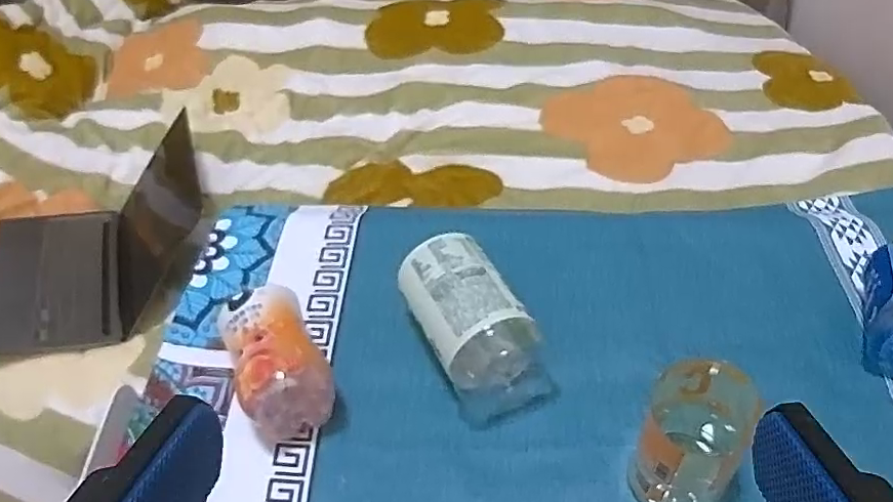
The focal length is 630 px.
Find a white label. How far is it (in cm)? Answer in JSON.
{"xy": [452, 291], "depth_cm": 38.0}
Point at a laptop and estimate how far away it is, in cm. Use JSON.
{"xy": [71, 282], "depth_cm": 69.9}
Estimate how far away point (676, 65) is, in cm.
109.6
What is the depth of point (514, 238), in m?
0.50
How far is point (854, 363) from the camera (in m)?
0.40
